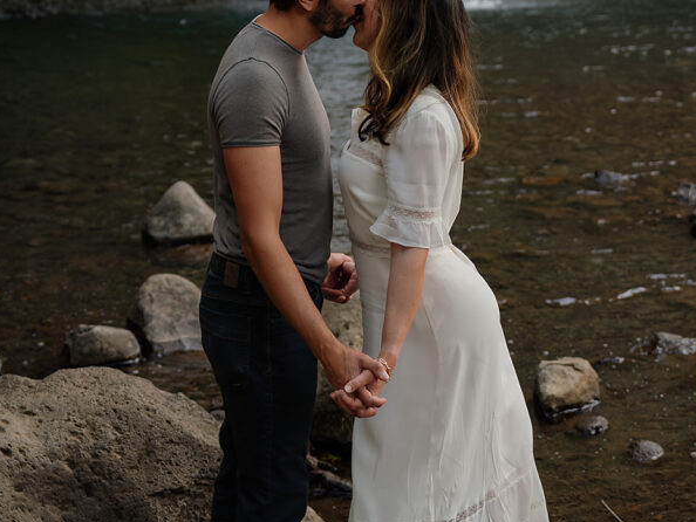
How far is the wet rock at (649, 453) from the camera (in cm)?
511.7
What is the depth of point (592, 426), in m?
5.37
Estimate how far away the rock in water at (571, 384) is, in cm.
559.8
